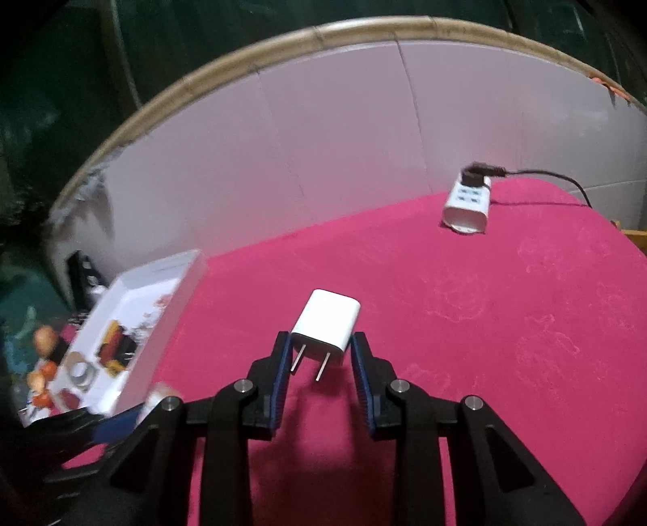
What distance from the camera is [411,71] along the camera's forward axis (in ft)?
0.80

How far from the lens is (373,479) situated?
11.0cm

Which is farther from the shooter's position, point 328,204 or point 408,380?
point 328,204

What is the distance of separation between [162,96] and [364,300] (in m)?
0.44

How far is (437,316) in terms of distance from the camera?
19.0cm

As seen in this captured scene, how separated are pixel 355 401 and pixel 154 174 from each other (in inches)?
16.66

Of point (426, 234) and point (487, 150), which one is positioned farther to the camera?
point (487, 150)

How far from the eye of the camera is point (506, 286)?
18.2 cm

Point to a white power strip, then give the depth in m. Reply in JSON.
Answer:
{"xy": [467, 206], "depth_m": 0.245}

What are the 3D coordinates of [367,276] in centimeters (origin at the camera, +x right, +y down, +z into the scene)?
(4.8, 0.3, 25.5)

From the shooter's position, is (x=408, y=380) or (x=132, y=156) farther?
(x=132, y=156)

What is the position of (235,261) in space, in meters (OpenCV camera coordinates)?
(-0.132, -0.018, 0.370)

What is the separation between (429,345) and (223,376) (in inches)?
7.17

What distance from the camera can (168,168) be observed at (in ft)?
1.04

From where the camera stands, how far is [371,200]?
1.183ft

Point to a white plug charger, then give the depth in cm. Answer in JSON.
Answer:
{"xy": [330, 320], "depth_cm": 11.8}

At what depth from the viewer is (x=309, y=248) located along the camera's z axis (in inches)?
13.11

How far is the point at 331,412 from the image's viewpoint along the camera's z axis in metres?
0.16

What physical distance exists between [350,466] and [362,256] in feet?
0.72
